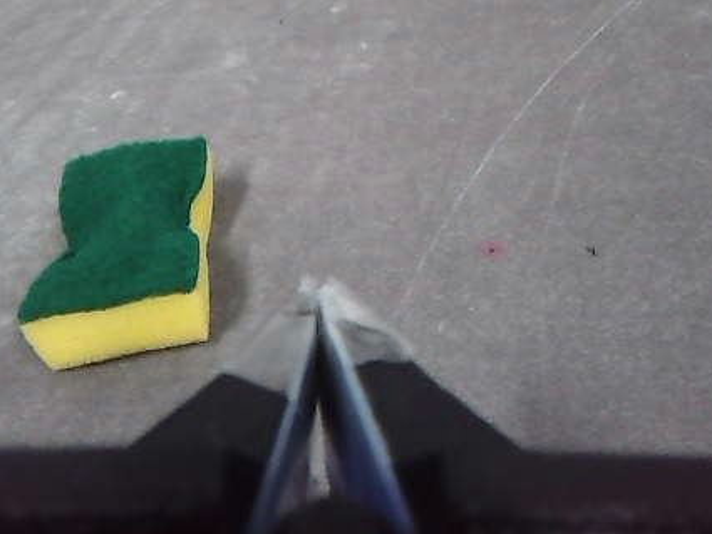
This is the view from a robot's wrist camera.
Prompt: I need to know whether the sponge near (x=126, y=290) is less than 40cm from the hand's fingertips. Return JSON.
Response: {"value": true}

